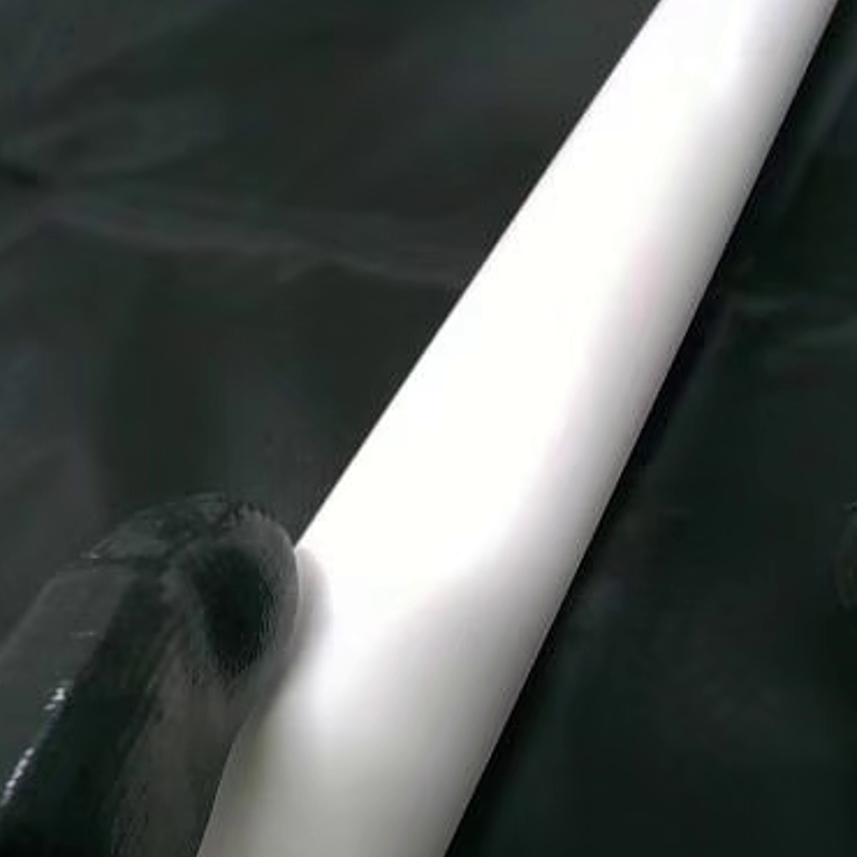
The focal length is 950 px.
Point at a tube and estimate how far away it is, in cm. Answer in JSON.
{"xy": [448, 540], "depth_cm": 10.6}
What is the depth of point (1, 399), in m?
0.18
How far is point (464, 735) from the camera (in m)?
0.10
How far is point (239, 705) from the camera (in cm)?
9.1
